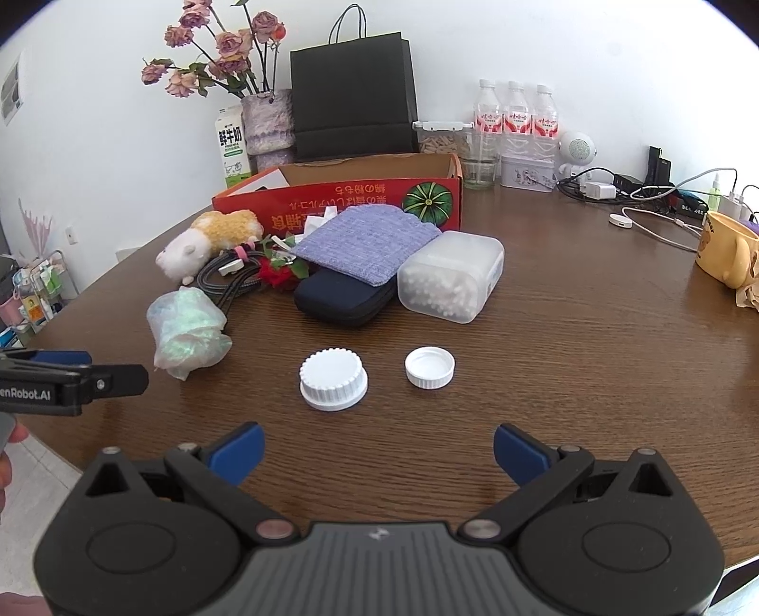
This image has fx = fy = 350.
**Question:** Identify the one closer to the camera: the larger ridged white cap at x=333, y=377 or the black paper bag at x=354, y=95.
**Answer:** The larger ridged white cap.

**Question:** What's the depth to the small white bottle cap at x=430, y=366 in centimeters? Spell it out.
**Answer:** Twenty-one centimetres.

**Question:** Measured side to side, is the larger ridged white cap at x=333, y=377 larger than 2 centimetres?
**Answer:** Yes.

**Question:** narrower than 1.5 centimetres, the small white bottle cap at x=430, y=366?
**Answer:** No.

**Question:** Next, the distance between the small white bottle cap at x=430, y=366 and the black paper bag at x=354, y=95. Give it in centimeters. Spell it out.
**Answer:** Sixty-four centimetres.

